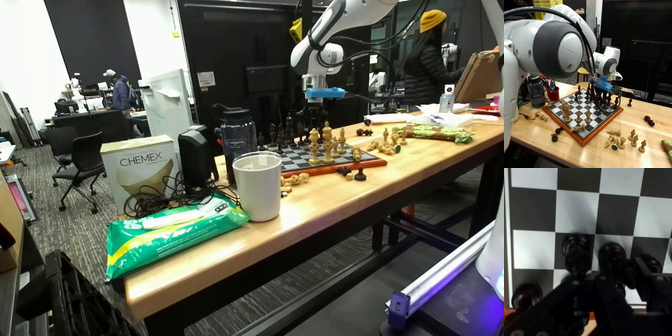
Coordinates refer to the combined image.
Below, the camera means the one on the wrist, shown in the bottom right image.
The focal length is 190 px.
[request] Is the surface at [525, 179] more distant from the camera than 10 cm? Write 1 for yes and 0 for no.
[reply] 1
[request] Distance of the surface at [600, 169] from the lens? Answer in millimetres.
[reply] The estimated depth of the surface at [600, 169] from the camera is 165 mm.
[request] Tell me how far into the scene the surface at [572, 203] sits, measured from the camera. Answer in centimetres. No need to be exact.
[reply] The depth of the surface at [572, 203] is 17 cm.
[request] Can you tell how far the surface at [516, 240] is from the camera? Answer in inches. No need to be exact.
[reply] The surface at [516, 240] is at a depth of 7 in.
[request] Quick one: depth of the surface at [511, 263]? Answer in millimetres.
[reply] The depth of the surface at [511, 263] is 187 mm.
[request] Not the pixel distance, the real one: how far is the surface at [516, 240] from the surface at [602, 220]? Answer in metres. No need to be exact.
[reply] Going straight from the surface at [516, 240] to the surface at [602, 220] covers 0.09 m.
